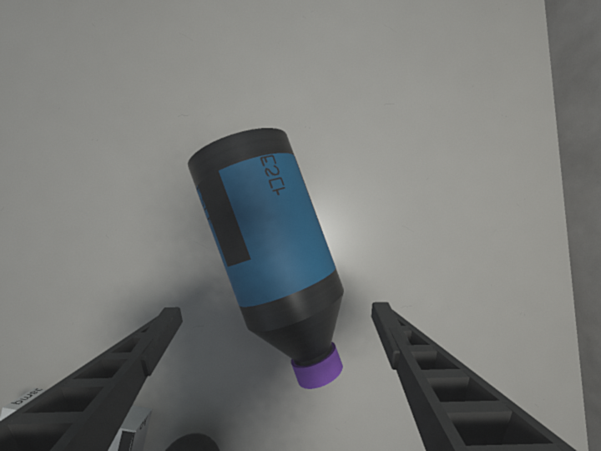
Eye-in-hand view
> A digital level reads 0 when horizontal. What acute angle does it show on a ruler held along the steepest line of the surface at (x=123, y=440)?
~0°
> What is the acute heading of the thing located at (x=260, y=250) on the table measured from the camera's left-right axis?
~70°
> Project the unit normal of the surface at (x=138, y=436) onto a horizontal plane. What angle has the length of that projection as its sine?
~90°
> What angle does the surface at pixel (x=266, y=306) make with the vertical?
~67°
